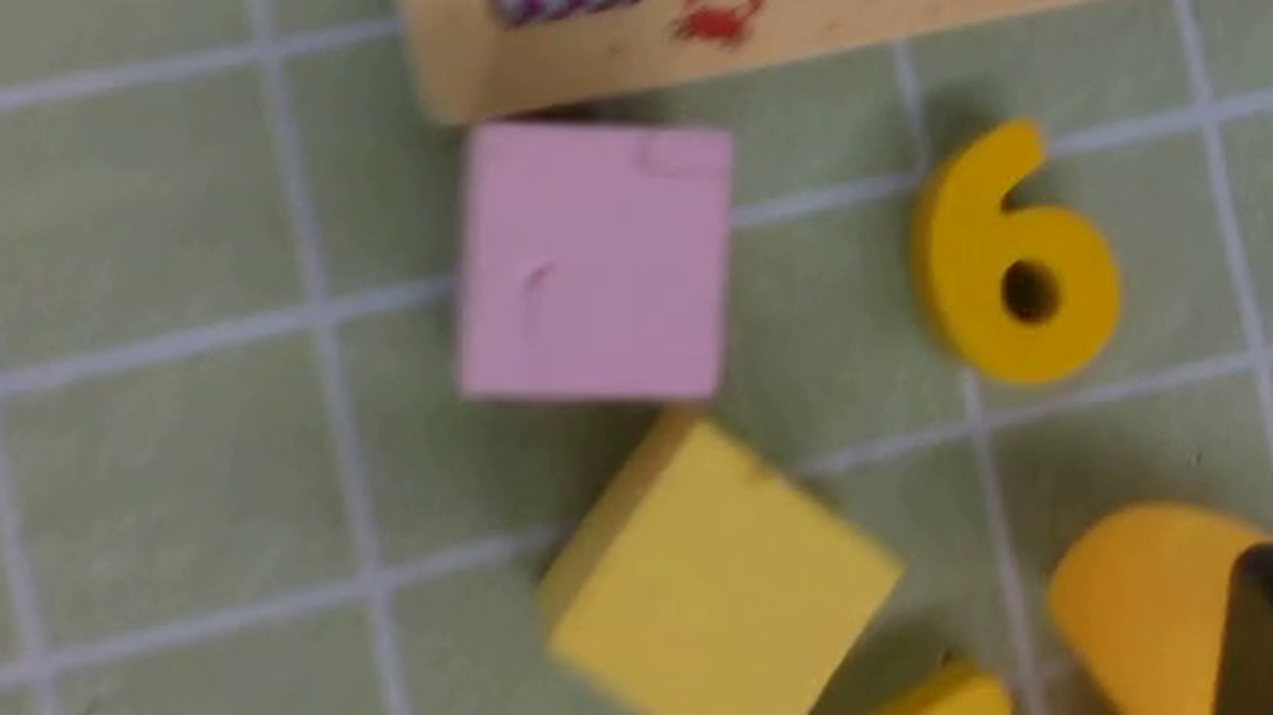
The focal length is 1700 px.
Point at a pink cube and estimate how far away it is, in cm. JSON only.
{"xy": [593, 264], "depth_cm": 23.5}
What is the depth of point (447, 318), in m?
0.269
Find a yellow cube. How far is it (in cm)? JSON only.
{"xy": [713, 593], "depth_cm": 23.5}
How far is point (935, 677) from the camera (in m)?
0.273
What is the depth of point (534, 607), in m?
0.267
